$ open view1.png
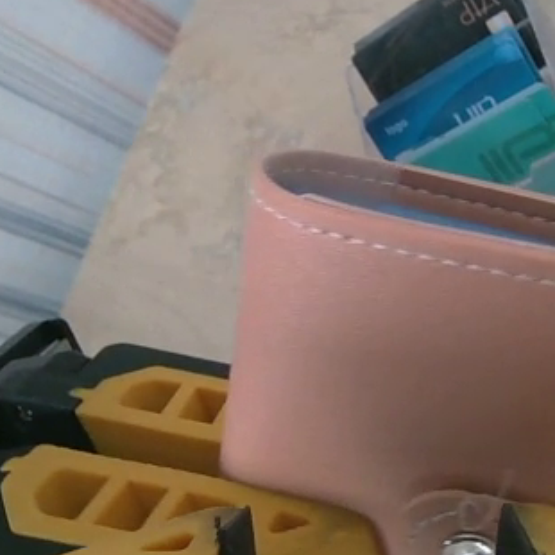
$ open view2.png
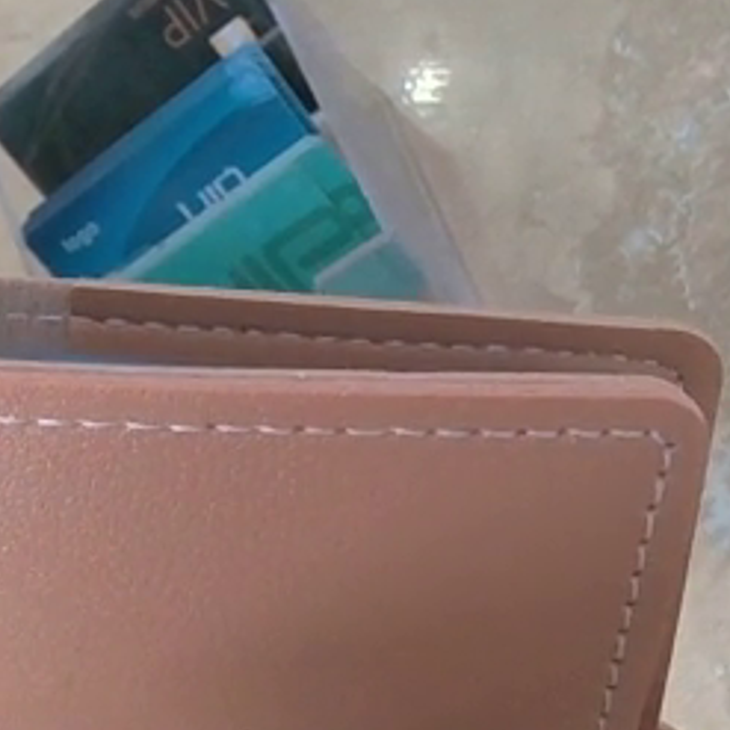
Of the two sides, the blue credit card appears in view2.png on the left.
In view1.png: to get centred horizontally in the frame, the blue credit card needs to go left.
